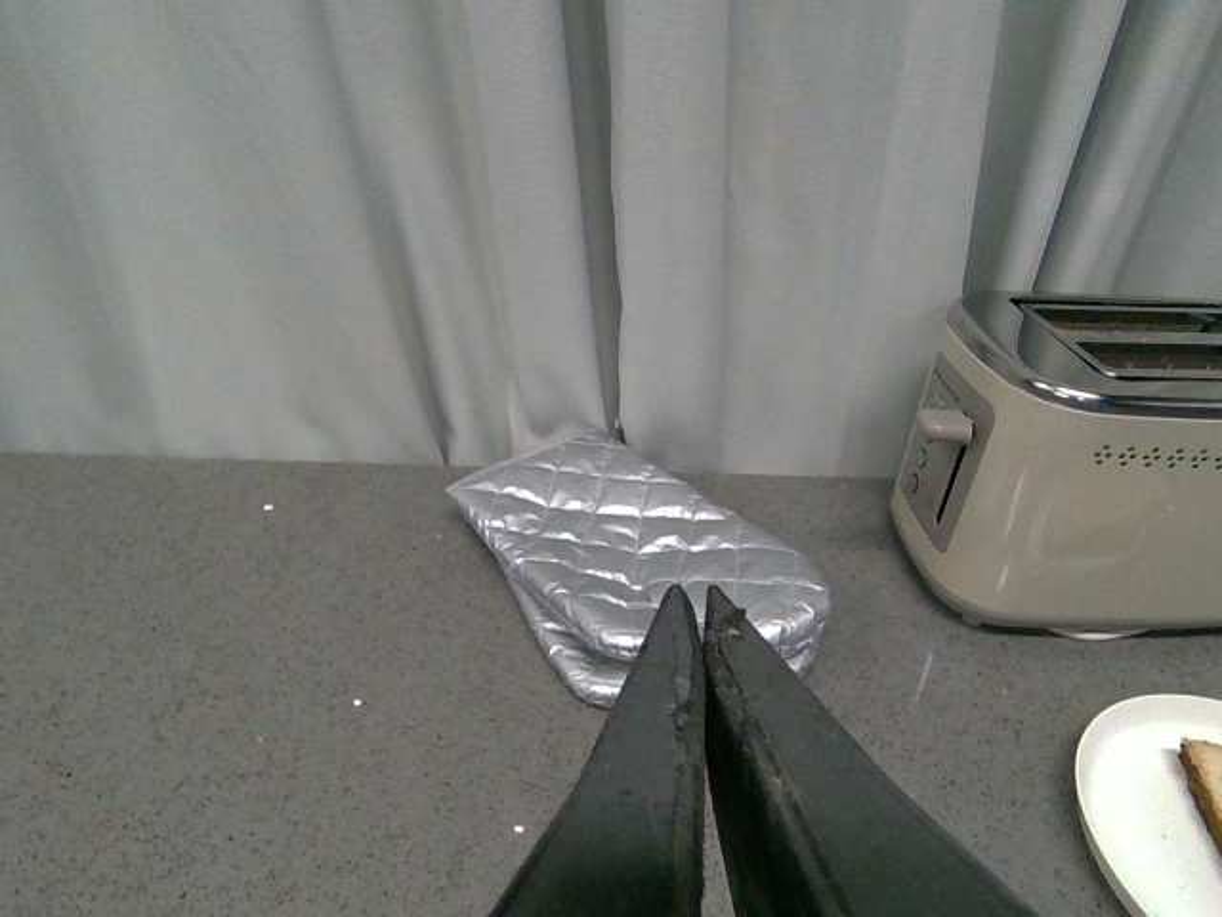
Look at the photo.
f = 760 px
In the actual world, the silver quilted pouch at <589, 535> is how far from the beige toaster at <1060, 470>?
12 inches.
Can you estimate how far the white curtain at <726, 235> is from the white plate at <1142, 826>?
17 inches.
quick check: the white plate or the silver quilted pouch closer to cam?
The white plate.
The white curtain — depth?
22 inches.
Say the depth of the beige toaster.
17 inches.
